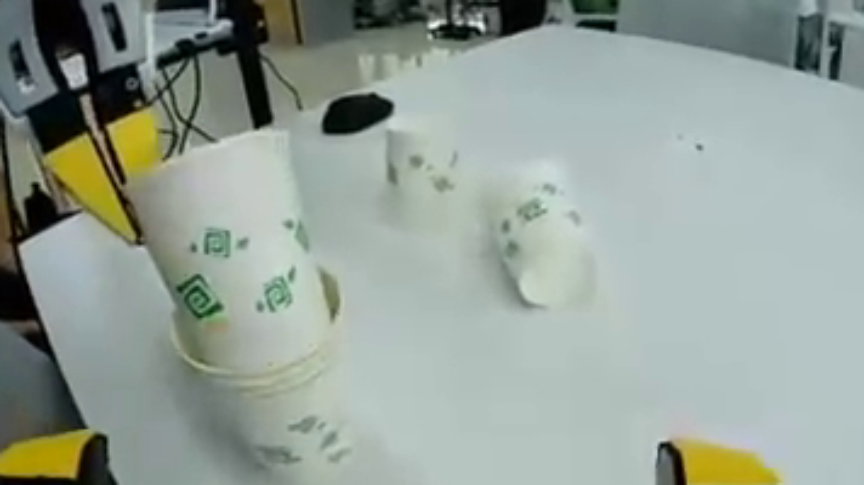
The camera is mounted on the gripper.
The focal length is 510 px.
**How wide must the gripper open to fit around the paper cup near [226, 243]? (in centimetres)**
Approximately 5.5 centimetres.

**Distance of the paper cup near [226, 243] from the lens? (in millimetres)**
Approximately 169 millimetres.

